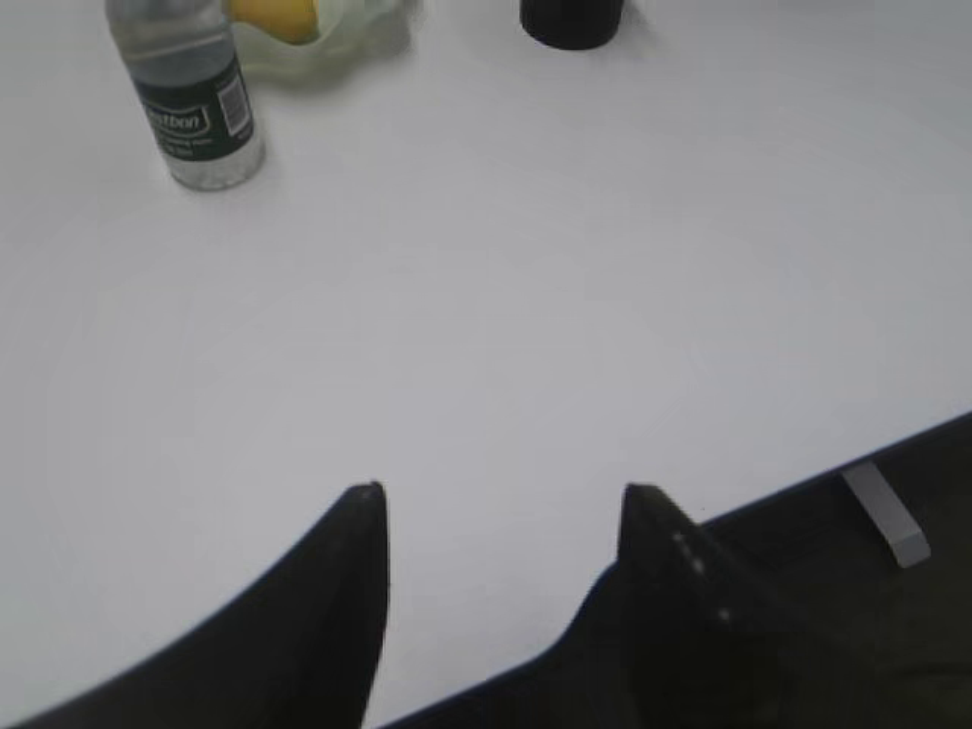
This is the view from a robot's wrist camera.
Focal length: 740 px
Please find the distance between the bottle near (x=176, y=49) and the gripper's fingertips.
Estimated at 36.4 cm.
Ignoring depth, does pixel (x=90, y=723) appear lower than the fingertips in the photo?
Yes.
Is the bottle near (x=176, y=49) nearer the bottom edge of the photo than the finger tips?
No.
